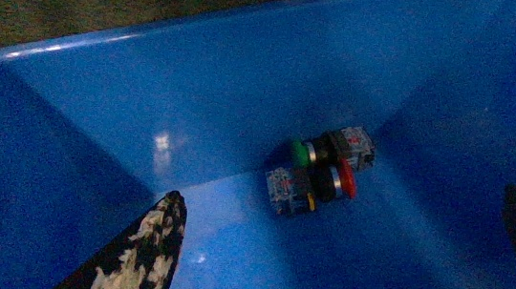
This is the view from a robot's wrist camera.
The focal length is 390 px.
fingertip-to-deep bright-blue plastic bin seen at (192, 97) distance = 232 mm
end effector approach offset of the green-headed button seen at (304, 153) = 210 mm
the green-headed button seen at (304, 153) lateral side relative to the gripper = left
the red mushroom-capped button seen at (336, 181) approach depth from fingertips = 179 mm
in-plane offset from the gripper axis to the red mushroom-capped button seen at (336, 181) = right 10 mm, down 145 mm
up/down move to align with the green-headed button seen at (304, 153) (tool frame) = down 138 mm
